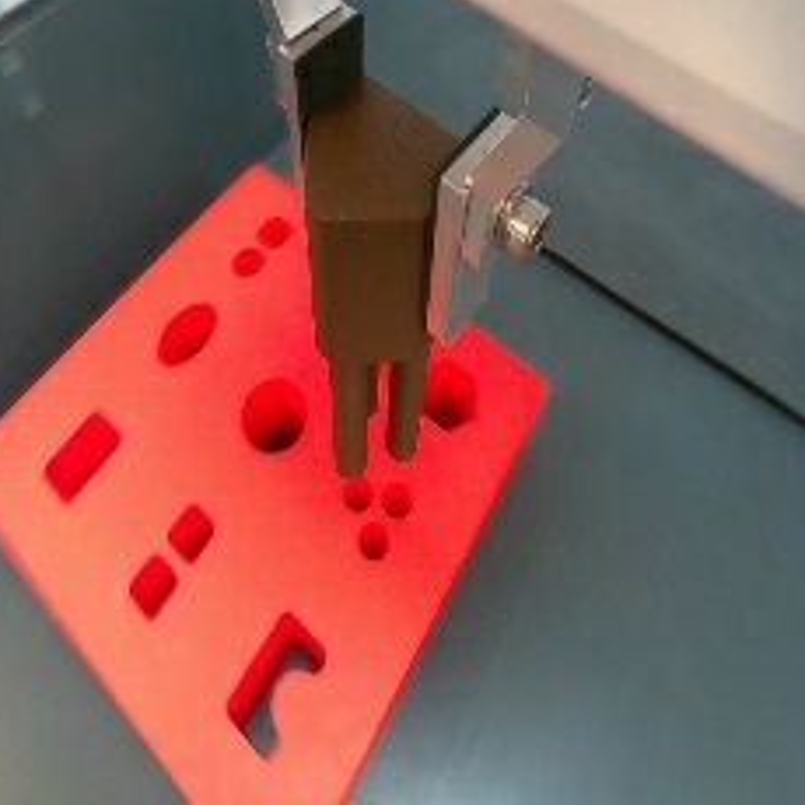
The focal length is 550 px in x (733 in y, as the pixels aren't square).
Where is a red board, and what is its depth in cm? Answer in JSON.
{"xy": [169, 488], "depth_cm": 27.6}
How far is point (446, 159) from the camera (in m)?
0.128
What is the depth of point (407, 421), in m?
0.179
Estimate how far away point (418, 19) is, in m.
0.438
